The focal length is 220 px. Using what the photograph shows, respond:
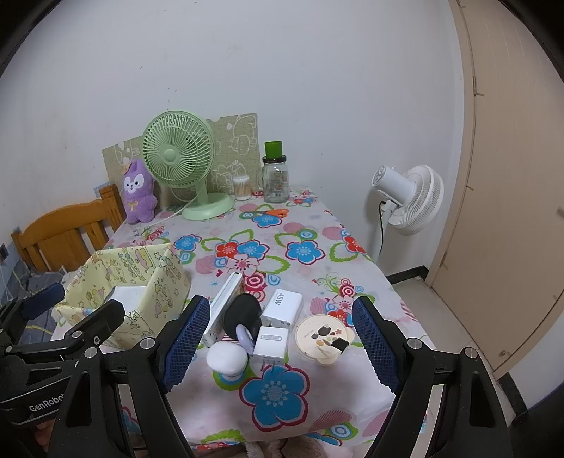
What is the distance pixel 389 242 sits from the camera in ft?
3.519

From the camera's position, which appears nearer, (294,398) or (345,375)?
(294,398)

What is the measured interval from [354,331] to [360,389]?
9.0cm

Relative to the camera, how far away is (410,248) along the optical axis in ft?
3.721

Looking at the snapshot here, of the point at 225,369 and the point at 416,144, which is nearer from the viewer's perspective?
the point at 225,369

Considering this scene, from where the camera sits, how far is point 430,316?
1.040 m

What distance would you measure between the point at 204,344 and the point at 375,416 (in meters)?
0.247

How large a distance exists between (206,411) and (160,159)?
540 mm

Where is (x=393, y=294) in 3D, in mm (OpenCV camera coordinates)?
(196, 92, 330)

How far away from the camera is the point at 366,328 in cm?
9.7

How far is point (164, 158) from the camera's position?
463mm

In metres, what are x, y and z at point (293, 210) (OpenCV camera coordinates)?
(0.039, -0.089, 0.618)

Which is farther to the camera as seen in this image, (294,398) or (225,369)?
(225,369)

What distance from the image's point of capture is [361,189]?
0.857 metres

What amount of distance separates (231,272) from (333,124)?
0.635 meters

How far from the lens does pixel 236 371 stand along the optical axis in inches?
8.94

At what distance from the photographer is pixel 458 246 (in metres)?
0.938

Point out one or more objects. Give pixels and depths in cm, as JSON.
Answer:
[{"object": "white floor fan", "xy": [409, 201], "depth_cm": 68.1}, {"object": "round cream tin", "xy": [323, 338], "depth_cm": 26.9}, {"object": "white oval case", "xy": [226, 358], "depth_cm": 23.8}, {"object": "small white charger", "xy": [270, 347], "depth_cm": 24.6}, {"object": "yellow cartoon-print box", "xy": [166, 278], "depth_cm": 28.3}, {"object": "white slab", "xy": [226, 303], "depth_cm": 29.4}]
